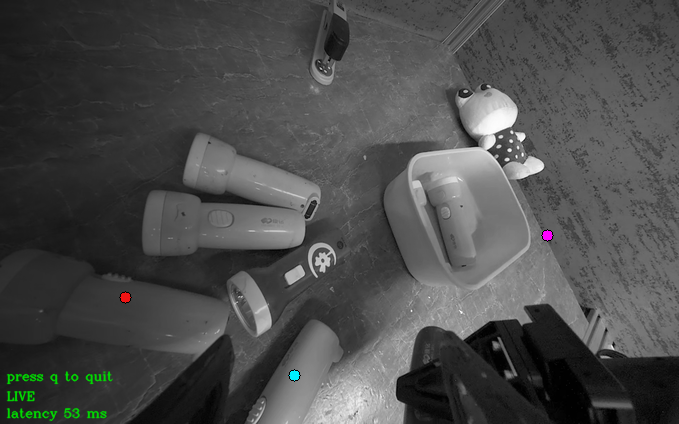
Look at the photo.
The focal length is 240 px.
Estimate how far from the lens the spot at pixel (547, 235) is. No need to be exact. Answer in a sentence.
It's about 599 mm away.
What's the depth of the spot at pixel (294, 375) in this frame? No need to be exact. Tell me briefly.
About 181 mm.
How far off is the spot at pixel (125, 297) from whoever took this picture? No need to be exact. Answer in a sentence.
I'd estimate 147 mm.
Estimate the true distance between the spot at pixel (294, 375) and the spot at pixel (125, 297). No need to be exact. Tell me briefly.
About 123 mm apart.
